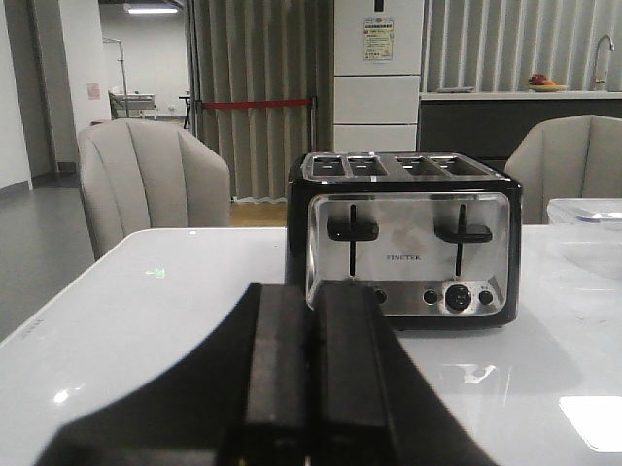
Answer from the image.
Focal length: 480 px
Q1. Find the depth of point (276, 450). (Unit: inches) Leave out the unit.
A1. 2.8

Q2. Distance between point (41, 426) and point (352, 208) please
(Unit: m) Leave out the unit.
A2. 0.338

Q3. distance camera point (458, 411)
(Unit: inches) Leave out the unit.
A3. 16.2

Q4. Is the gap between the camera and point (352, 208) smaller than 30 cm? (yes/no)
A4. No.

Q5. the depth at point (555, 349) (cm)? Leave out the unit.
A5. 51.1

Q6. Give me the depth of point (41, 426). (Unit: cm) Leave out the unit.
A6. 39.6

